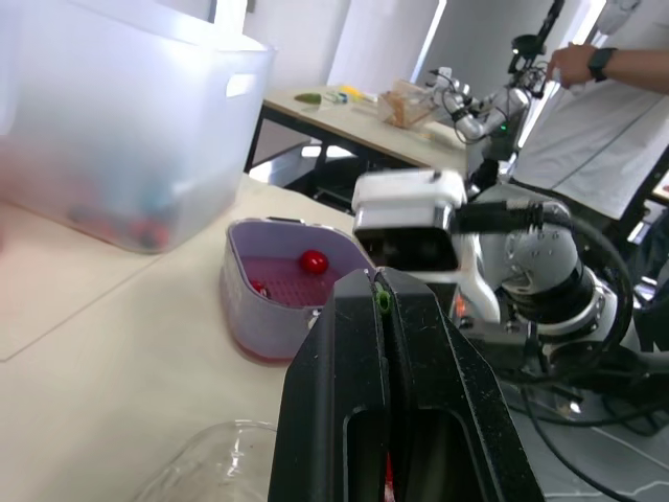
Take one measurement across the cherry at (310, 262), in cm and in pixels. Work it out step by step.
Actual span ≈ 3.3 cm
Edges: (298, 262), (328, 262)
Span in the image = 328 − 298 = 30 px
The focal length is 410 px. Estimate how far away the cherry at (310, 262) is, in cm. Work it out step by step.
Depth = focal length × actual span / span in the image = 410 × 3.3 / 30 = 45.1 cm
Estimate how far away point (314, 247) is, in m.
0.474
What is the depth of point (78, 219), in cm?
42.9
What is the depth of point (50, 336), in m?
0.325
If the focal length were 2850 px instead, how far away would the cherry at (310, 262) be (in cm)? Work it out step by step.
Depth = focal length × actual span / span in the image = 2850 × 3.3 / 30 = 313.5 cm
